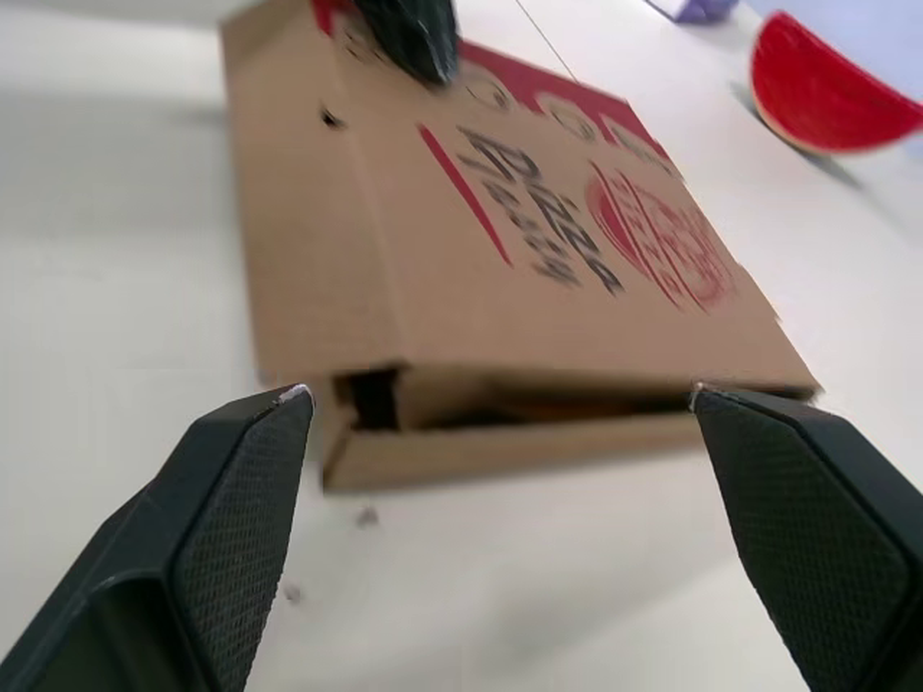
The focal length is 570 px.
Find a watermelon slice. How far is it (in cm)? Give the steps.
Location: (818, 101)
Edge pixels: (753, 55), (885, 143)
Size in pixels = √((885 − 753)² + (143 − 55)²) = 159 px
Real size ≈ 12.1 cm
Distance from the camera = focal length × real size ÷ size in pixels = 570 × 12.1 ÷ 159 = 43.4 cm
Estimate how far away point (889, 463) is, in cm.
6.7
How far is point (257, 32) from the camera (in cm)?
20.7
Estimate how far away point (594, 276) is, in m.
0.190
